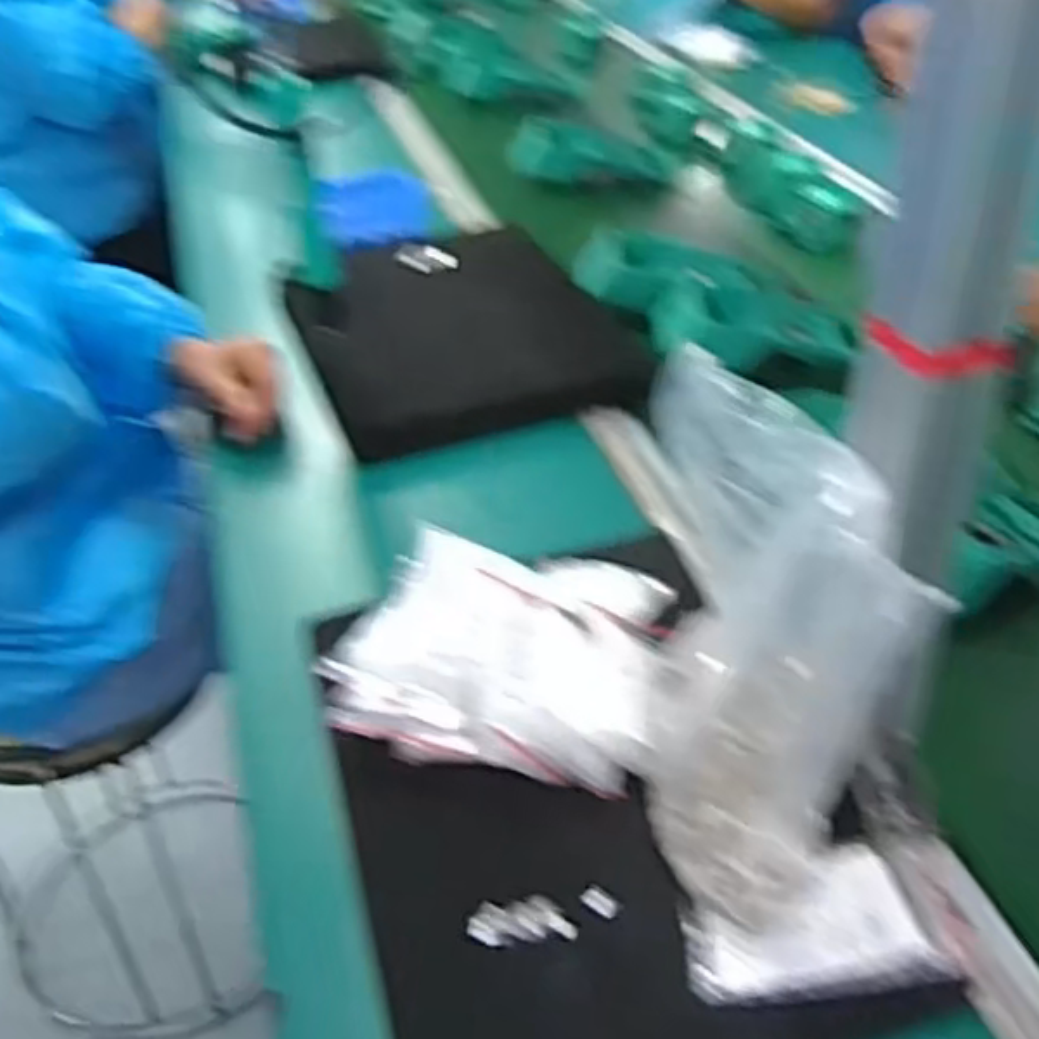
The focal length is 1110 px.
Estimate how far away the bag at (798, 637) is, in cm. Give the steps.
Opposite edges: (771, 390), (760, 929)
Actual span ≈ 24.7 cm
Span in the image = √((771 - 760)² + (929 - 390)²) = 539 px
Distance = focal length × actual span / span in the image = 1110 × 24.7 / 539 = 50.9 cm
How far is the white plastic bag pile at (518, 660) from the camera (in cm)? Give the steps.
Opposite edges: (316, 667), (646, 734)
Actual span ≈ 18.8 cm
Span in the image = √((646 - 316)² + (734 - 667)²) = 337 px
Distance = focal length × actual span / span in the image = 1110 × 18.8 / 337 = 61.9 cm
